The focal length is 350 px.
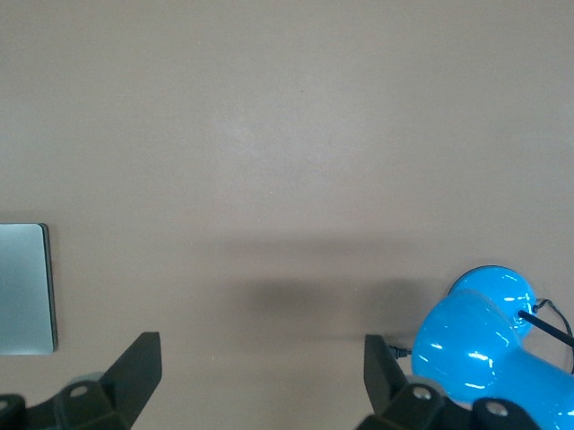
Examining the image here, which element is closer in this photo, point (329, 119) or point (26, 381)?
point (329, 119)

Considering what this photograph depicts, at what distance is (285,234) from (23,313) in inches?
17.06

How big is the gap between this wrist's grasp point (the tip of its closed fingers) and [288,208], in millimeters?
378

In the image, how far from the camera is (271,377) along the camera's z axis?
0.562m

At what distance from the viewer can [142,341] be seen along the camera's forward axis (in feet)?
0.449

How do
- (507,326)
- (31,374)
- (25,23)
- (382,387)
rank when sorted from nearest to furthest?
(382,387) < (507,326) < (25,23) < (31,374)

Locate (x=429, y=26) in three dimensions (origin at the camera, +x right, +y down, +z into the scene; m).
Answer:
(0.206, -0.280, 0.506)

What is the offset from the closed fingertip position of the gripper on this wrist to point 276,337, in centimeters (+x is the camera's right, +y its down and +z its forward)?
(-0.9, 13.4, 39.1)

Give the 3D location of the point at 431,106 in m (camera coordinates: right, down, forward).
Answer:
(0.214, -0.166, 0.518)

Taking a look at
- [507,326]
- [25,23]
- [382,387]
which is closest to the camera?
[382,387]

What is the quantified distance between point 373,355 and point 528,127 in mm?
544

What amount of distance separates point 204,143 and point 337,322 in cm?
34.7

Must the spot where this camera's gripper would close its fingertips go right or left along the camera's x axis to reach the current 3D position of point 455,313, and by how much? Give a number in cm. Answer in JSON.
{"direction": "right", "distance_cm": 16.9}

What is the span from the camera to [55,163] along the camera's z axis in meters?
0.530

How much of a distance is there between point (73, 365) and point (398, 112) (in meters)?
0.654

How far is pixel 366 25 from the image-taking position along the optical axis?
19.97 inches

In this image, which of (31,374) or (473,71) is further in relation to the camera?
(31,374)

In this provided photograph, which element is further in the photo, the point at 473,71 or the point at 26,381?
the point at 26,381

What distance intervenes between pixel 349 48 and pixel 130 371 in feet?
1.687

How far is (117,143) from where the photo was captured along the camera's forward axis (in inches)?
20.74

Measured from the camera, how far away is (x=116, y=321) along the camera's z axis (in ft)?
1.817

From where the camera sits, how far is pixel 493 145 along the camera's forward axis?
1.716ft

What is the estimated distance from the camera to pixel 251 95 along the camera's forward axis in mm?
518

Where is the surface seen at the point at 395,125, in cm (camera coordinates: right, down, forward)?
(15.9, -13.6, 52.1)

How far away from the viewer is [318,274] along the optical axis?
54.5 centimetres

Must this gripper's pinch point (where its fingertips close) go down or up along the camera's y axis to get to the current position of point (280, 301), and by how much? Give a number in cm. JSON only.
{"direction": "down", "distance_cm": 7.5}

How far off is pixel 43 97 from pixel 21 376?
45.1cm
